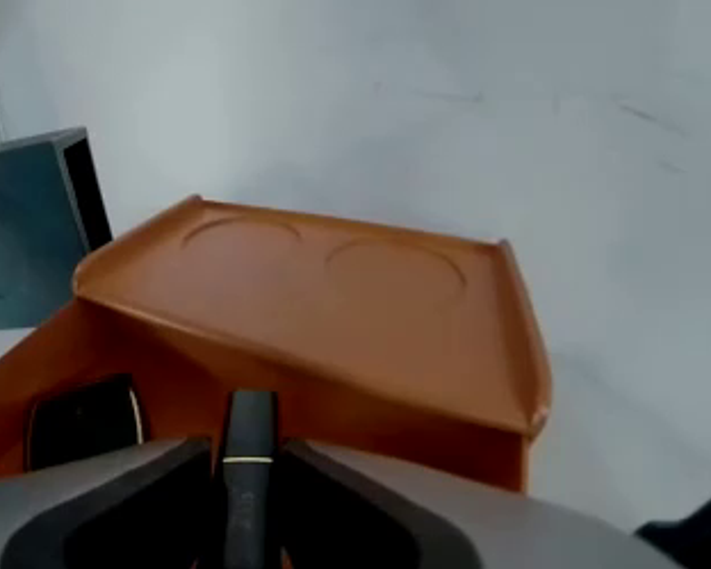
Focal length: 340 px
Along the viewing direction, how far away is the lid at <311, 303>?
17 cm
Along the viewing direction, how far away is the surface at <149, 335>?
17 cm
Along the viewing direction, how far away is the surface at <203, 260>?
19 cm
Along the viewing direction, how far away is the surface at <390, 253>?
22 cm
Along the viewing direction, how far away is the surface at <504, 303>?
18 cm
Along the viewing direction, how far away is the surface at <69, 176>?
17 cm
Identify whichever of the surface at <37, 151> and the surface at <71, 183> lies farther from the camera.
the surface at <71, 183>
